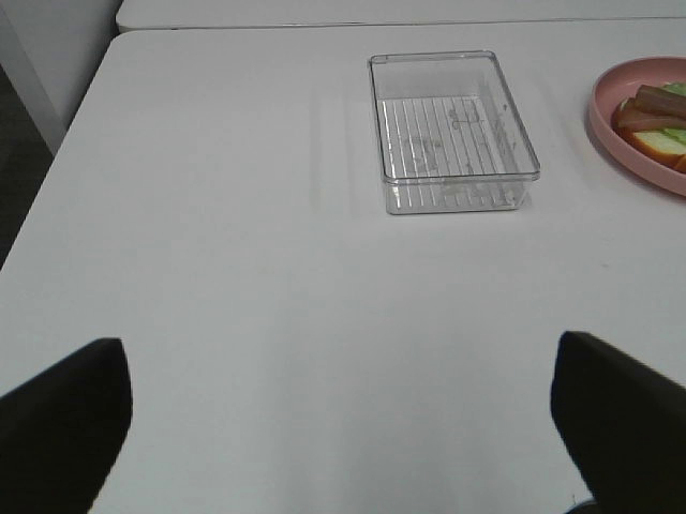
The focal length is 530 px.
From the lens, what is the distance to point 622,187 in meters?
0.500

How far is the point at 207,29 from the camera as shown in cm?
69.1

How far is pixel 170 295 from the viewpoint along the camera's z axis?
16.81 inches

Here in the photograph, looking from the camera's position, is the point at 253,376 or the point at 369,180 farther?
the point at 369,180

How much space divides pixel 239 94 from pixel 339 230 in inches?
9.12

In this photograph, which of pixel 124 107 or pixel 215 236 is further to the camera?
pixel 124 107

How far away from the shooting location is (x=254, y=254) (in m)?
0.453

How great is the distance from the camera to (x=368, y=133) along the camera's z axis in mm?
556

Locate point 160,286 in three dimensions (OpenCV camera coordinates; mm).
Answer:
(-147, 43, 432)

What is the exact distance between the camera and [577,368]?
0.111 meters

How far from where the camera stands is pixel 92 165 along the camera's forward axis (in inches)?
20.73

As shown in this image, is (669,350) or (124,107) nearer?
(669,350)

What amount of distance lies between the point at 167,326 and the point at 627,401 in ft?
1.203

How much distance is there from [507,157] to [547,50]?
0.712ft

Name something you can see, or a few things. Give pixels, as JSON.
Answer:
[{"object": "ribbed clear container", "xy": [450, 133]}]

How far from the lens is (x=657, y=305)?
41.7 centimetres

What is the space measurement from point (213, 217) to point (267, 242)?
0.193 ft

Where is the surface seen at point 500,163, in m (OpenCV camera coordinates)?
(0.157, -0.069, 0.524)
